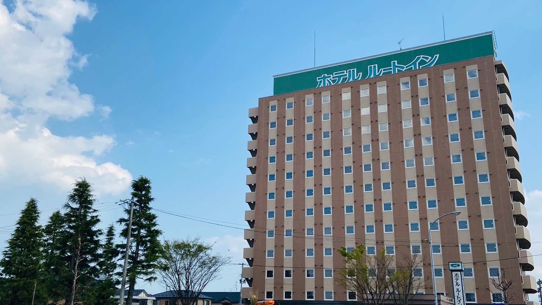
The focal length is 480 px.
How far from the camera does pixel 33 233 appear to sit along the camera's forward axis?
181 feet

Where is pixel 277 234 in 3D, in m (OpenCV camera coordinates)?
(0.88, 11.56, 68.06)

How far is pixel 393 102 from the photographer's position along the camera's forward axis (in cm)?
6656

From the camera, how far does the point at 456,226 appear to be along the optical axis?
58.1 m

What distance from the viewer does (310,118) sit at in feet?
235

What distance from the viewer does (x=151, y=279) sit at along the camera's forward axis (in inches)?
1797

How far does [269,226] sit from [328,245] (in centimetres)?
917

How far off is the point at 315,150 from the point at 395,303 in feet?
86.2

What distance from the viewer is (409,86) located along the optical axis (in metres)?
66.4

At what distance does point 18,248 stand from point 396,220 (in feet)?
148

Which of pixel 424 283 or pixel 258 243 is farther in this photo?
pixel 258 243

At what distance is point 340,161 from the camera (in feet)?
220

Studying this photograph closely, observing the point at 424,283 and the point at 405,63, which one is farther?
the point at 405,63

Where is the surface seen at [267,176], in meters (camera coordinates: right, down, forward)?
(-0.54, 3.60, 71.44)

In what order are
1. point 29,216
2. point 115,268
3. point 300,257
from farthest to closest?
1. point 300,257
2. point 29,216
3. point 115,268

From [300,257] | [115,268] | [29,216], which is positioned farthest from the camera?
[300,257]

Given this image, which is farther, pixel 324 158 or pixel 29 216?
pixel 324 158

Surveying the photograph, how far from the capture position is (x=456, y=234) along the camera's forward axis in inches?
2279

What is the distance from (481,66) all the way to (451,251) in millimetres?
24288

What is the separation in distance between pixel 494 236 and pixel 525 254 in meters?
3.81

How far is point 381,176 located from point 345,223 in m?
7.91

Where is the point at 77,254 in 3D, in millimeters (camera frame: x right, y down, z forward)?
(-16836, 8882, 42031)

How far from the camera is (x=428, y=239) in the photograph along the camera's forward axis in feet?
195
